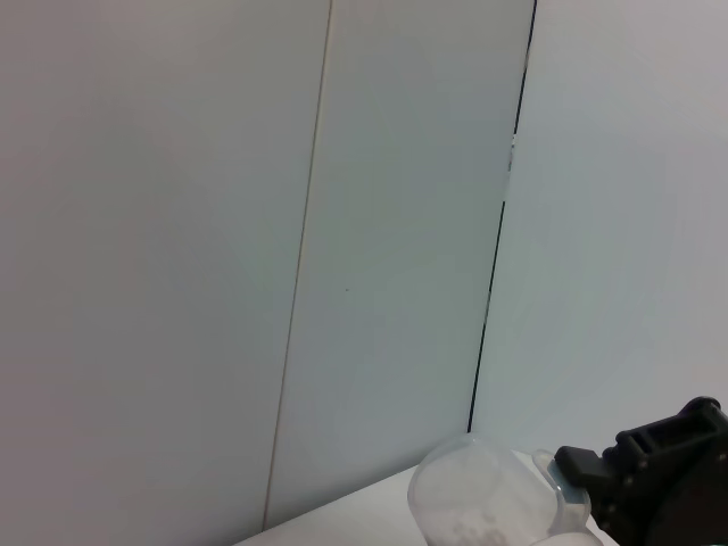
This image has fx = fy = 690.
Let me know the depth of the spot at (370,362). [cm]
72.0 cm

Let me know the depth of the spot at (158,420). [cm]
50.3 cm

Let me know the depth of the spot at (396,331). [cm]
75.2 cm

Let me know the depth of the spot at (643,398). [cm]
83.9 cm

Let me know the depth of the spot at (272,336). [cm]
58.9 cm

Let me know the depth of the spot at (543,300). [cm]
89.9 cm

Length of the straight line joining the spot at (543,300) and the spot at (272,336)? [cm]
44.1 cm

